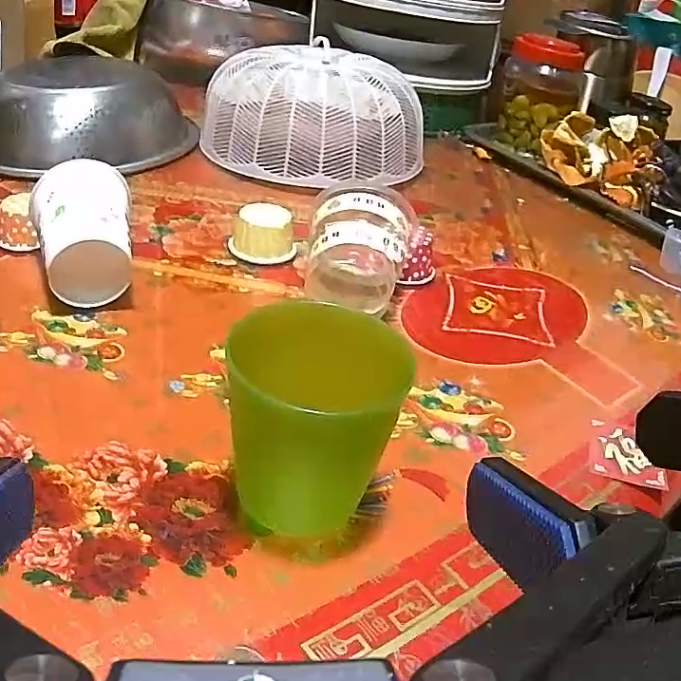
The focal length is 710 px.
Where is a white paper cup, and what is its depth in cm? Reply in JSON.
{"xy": [84, 230], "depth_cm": 40.4}
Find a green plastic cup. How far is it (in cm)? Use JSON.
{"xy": [312, 418], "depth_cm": 24.1}
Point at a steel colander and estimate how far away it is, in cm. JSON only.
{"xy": [79, 114], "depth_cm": 61.7}
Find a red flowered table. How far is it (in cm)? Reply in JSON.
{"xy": [516, 389], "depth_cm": 39.7}
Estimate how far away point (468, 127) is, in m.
0.779
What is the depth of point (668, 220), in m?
0.592
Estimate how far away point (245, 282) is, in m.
0.475
